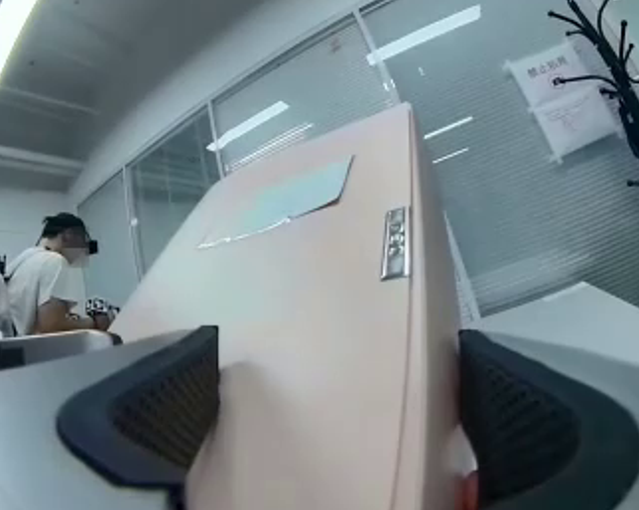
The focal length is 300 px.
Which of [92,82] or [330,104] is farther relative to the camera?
[92,82]

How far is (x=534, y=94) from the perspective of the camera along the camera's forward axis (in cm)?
90.6

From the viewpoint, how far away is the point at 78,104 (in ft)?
7.839

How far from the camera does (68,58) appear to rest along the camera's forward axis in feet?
6.216

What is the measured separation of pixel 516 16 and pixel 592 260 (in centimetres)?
109.0

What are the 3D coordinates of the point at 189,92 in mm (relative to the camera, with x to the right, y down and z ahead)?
(-910, -1069, 1732)

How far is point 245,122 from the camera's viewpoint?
5.167 feet

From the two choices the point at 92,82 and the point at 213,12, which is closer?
the point at 213,12

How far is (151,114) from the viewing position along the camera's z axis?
192.7 centimetres

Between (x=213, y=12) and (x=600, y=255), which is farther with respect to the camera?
(x=213, y=12)

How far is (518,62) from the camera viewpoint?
909 mm

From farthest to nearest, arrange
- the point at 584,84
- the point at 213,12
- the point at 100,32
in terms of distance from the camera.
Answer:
the point at 100,32 → the point at 213,12 → the point at 584,84

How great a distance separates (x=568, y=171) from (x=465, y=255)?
0.535m

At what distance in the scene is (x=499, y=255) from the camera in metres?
1.086

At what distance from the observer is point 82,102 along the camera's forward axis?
8.006 feet

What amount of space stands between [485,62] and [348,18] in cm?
74.6

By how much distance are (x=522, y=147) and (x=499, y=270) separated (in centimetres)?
50.4

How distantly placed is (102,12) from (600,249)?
3.608m

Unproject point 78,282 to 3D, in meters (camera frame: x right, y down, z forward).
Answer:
(-2.361, 0.381, 2.553)

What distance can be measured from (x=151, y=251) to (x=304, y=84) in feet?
5.222

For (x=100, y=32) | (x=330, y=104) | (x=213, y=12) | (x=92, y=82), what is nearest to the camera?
(x=330, y=104)

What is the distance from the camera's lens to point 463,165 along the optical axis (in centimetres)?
110.0

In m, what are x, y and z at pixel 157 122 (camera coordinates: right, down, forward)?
(-1.219, -0.931, 1.899)
